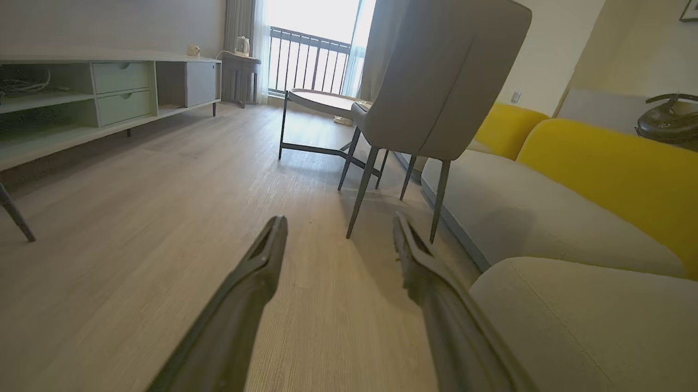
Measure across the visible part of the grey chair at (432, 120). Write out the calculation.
Real span ≈ 39.0 cm
Opposite edges: (377, 95), (471, 138)
Apparent span = √((471 - 377)² + (138 - 95)²) = 103 px
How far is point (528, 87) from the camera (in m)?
2.246
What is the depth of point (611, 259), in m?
0.728
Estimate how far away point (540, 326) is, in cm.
47.0
